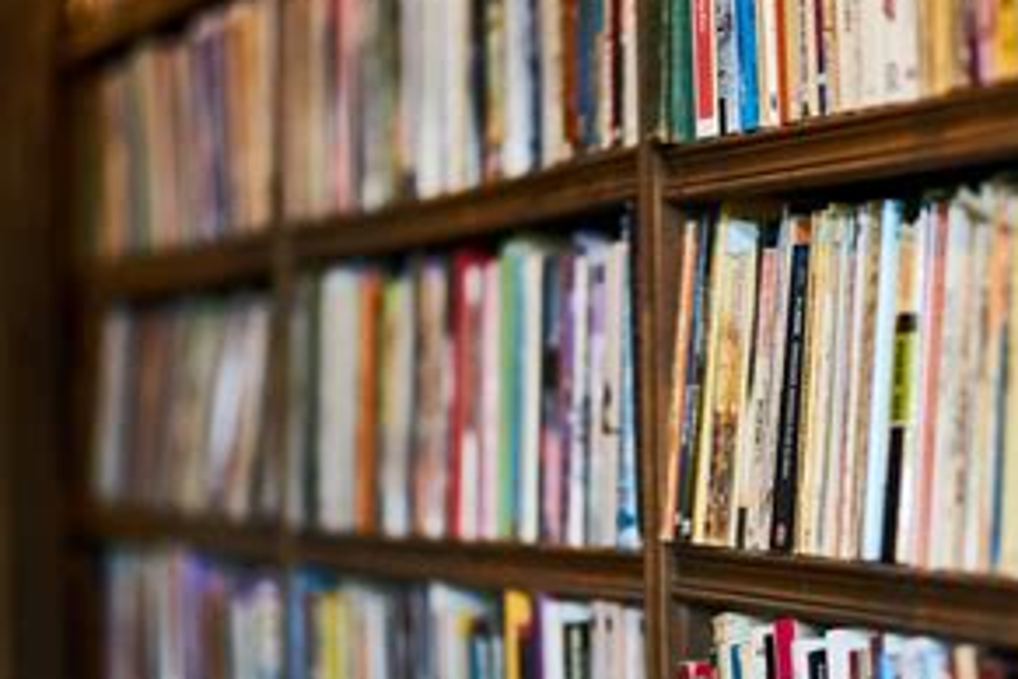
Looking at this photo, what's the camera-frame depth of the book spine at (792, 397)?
201.6 cm
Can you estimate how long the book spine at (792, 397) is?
19.7 cm
